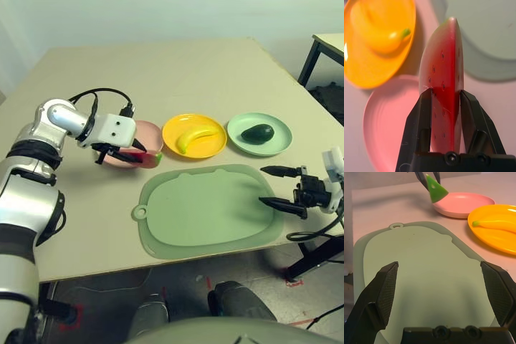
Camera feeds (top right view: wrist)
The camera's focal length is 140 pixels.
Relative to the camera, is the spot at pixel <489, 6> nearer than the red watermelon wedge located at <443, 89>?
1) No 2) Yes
1)
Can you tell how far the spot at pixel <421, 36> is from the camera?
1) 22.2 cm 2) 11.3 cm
1)
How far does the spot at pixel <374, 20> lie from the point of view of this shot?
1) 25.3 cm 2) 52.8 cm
1)
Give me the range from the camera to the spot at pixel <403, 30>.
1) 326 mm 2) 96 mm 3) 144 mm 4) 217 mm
4)
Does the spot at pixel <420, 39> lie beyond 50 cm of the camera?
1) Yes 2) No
2)
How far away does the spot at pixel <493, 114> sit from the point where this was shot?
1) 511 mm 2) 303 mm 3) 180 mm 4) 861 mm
3)
